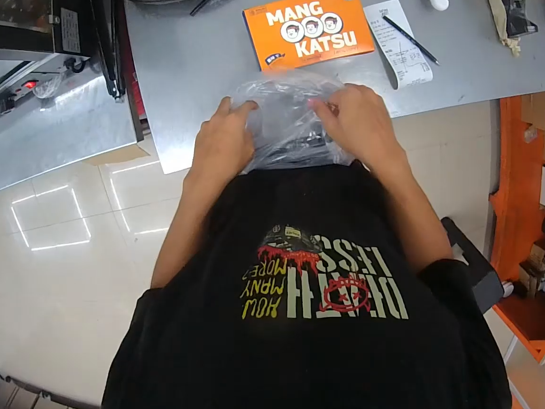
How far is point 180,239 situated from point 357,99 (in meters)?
0.281

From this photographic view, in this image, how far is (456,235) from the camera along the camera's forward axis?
131.4cm

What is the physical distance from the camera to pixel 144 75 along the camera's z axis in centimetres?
43.7

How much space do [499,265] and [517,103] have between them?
1086mm

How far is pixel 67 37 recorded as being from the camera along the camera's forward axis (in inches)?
12.66

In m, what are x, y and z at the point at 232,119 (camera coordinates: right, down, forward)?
(-0.052, -0.108, 0.360)

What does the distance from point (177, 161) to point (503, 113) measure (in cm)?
158.9

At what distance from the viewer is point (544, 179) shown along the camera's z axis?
1.251 m

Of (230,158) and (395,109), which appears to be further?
(395,109)

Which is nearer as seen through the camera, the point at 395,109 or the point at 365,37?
the point at 365,37

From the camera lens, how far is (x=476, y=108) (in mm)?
1248

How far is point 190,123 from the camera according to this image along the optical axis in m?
0.465

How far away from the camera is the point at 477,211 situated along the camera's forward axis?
4.899ft

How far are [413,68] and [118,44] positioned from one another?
52.3 cm

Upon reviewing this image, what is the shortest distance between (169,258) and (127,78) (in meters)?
0.321

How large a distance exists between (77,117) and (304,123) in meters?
0.437

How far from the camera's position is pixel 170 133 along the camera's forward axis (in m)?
0.472

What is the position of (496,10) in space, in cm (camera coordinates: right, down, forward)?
(45.7, -38.9, 36.2)

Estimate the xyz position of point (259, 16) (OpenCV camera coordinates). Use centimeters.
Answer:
(-2.2, -26.7, 35.4)

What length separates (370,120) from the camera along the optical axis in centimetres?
31.8
